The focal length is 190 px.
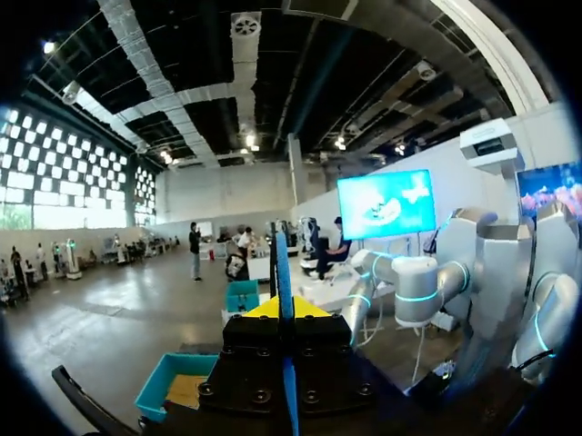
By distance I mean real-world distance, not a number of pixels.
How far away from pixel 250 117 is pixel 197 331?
5309 mm

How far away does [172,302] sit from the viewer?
10.589ft

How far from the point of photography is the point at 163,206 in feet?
24.60

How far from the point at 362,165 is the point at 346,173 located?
753 millimetres

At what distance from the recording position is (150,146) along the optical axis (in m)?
5.40

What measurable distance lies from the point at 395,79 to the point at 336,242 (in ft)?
13.89

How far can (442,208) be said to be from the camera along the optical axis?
7.319ft

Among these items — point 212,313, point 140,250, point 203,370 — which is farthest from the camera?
point 140,250

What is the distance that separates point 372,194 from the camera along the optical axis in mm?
1829

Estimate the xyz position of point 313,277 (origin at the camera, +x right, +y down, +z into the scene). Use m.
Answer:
(0.497, 1.158, 3.912)

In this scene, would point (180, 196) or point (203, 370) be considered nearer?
point (203, 370)

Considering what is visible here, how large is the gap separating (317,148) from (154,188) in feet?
25.61

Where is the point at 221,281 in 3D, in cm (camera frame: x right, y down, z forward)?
(-181.0, 156.0, 472.7)

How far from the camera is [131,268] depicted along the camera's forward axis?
5.44 meters

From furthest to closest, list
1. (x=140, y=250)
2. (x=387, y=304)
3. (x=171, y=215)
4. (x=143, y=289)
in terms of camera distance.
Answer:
(x=171, y=215)
(x=140, y=250)
(x=143, y=289)
(x=387, y=304)

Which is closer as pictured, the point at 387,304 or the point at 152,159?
the point at 387,304

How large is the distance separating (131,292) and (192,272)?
6.509ft

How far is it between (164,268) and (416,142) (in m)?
9.69

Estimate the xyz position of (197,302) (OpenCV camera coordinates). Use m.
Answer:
(-1.867, 1.620, 3.359)

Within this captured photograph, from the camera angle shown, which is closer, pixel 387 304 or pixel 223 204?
pixel 387 304

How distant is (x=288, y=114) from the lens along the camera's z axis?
526.7 centimetres

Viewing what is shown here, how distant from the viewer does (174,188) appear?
756.4 cm

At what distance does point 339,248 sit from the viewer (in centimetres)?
355.4
